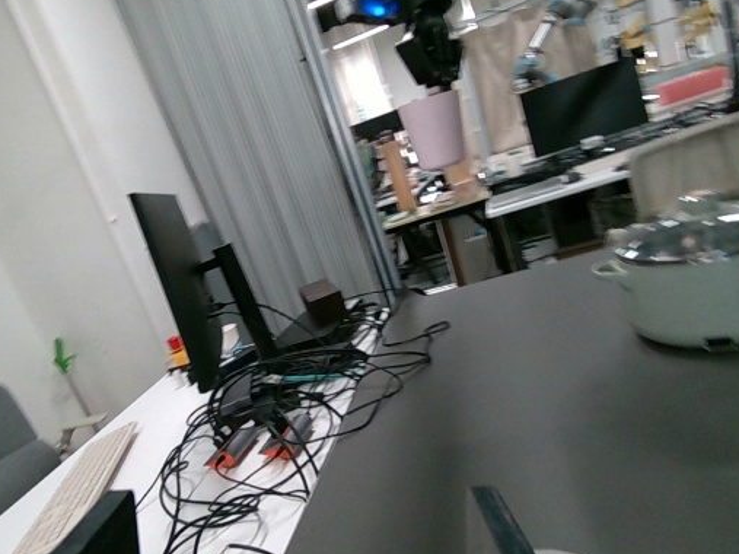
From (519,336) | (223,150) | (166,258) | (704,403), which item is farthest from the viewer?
(223,150)

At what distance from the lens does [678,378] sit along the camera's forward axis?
29.00 inches

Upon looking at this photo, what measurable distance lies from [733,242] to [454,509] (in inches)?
19.10

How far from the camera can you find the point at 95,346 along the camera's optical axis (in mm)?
2465

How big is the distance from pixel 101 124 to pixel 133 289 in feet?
2.231

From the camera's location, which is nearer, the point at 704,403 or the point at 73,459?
the point at 704,403

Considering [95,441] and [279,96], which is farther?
[279,96]

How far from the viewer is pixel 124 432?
1195 millimetres

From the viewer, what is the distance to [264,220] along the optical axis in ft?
9.025

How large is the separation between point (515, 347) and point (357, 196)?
0.645 m

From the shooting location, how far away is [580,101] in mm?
2810

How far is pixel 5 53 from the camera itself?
7.132 feet

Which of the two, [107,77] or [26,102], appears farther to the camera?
[107,77]

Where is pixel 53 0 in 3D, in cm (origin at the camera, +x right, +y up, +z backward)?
(-124.1, 108.2, -219.8)

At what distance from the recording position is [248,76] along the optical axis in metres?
2.589

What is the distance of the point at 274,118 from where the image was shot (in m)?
2.610

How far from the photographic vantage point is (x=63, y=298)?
95.78 inches

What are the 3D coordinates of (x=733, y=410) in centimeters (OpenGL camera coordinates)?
(40.7, -15.0, -64.1)

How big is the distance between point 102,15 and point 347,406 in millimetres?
2362

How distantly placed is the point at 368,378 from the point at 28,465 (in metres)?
1.399

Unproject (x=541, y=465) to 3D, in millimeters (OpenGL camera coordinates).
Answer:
(199, -219, -652)

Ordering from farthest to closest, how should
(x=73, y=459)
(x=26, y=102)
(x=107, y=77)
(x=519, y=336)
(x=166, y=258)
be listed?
(x=107, y=77)
(x=26, y=102)
(x=73, y=459)
(x=519, y=336)
(x=166, y=258)

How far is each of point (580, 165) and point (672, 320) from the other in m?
2.146
